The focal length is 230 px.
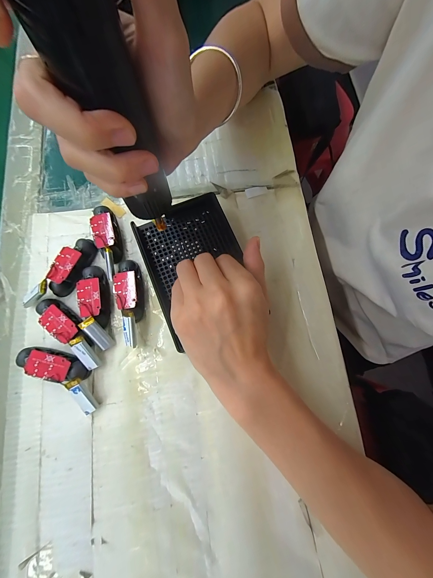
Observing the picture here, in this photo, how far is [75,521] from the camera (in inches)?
7.69

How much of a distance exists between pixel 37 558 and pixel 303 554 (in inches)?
8.54

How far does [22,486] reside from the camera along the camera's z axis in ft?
0.65

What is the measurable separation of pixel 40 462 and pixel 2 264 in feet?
0.64

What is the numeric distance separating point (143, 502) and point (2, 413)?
14.8 cm

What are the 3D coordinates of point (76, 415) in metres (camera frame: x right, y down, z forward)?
(-0.128, 0.115, 0.214)

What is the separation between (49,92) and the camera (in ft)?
0.32

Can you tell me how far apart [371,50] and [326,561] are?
440 mm

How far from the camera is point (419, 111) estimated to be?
0.18m

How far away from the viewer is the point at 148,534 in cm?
19.3

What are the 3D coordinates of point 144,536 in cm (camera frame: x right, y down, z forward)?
(-5.9, 20.3, 19.3)

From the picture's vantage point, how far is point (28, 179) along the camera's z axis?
0.891 ft

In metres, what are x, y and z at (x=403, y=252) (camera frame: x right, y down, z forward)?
(0.179, -0.035, 0.225)

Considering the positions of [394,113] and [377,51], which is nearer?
[394,113]

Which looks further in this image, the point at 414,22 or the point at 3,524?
the point at 3,524

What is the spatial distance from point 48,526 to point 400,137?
435 millimetres

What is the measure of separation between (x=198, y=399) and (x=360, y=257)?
0.810ft

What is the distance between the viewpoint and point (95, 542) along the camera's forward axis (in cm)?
19.2

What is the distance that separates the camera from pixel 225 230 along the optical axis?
0.24 metres

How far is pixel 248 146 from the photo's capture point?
0.28 m
